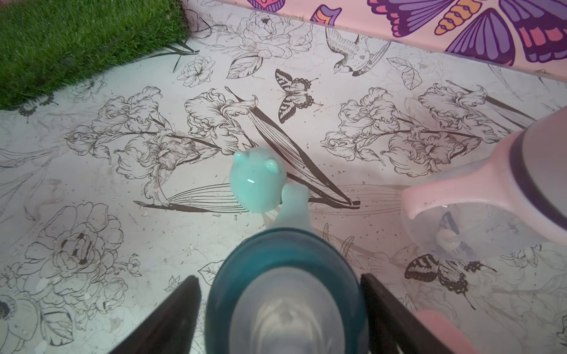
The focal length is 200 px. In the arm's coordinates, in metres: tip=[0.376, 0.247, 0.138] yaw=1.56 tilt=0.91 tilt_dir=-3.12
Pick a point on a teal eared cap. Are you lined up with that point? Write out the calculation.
Teal eared cap: pixel (257, 181)
Spot straight below the gripper: (284, 281)
Gap right in the image ≈ -0.026 m
Gap up in the image ≈ 0.085 m
Image right, in the arm's axes = (cos(yaw), sin(yaw)) = (cos(1.56), sin(1.56)) = (0.011, 1.000)
Image up, in the arm's axes = (-sin(yaw), cos(yaw)) = (-1.000, 0.011)
Move = gap right · image right + gap up · image up = -0.026 · (0.011, 1.000) + 0.085 · (-1.000, 0.011) = (-0.085, -0.025) m
Goal = tip + move = (0.376, 0.247) + (-0.085, -0.025) = (0.291, 0.222) m
Length of the move = √((-0.085)² + (-0.025)²) = 0.089 m
Lined up (within 0.02 m)? 0.089 ≥ 0.02, so no
